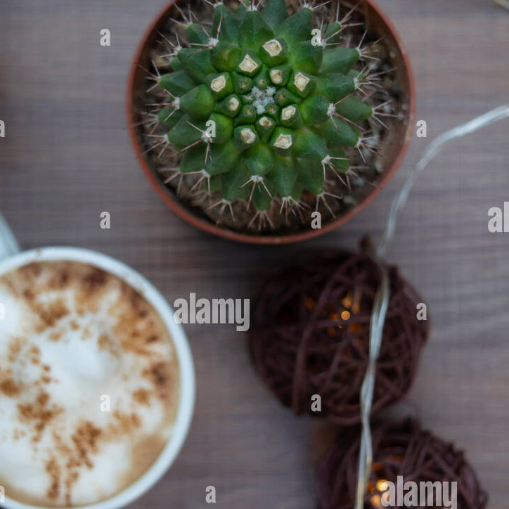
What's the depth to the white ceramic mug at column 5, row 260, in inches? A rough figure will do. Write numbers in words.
fifteen inches

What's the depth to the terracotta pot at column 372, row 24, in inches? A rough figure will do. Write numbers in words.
fourteen inches

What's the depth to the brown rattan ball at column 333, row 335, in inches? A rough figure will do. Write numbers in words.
fifteen inches

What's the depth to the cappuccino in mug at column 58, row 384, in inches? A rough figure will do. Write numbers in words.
fifteen inches

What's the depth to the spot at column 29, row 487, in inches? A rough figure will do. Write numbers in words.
fifteen inches

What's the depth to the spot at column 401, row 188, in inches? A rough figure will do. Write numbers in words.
sixteen inches

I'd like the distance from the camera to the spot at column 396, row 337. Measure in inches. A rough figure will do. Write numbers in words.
fifteen inches

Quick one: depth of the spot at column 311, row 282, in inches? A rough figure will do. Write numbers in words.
fifteen inches

